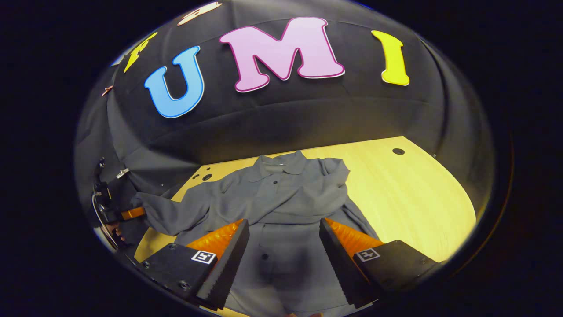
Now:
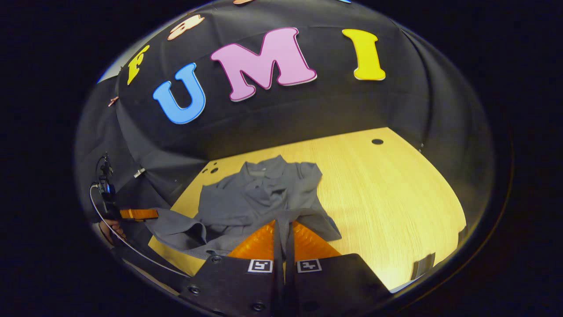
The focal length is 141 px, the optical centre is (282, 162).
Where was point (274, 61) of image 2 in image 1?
[297, 49]
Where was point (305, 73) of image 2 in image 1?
[331, 67]
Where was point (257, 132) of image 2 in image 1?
[263, 133]
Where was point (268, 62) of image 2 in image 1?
[290, 49]
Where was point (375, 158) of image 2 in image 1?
[399, 168]
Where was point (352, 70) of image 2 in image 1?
[381, 71]
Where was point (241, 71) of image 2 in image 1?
[254, 56]
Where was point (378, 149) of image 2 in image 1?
[401, 158]
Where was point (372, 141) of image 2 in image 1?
[392, 150]
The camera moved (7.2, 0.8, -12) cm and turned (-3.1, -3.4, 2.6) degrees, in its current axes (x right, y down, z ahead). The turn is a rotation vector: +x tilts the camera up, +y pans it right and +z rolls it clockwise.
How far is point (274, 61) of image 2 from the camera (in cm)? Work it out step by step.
Same point in image 1: (297, 49)
Lens distortion: too large to triangulate
Estimated depth ≈ 39.5 cm
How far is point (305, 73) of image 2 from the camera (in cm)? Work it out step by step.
Same point in image 1: (331, 67)
Lens distortion: too large to triangulate
Estimated depth ≈ 42.9 cm
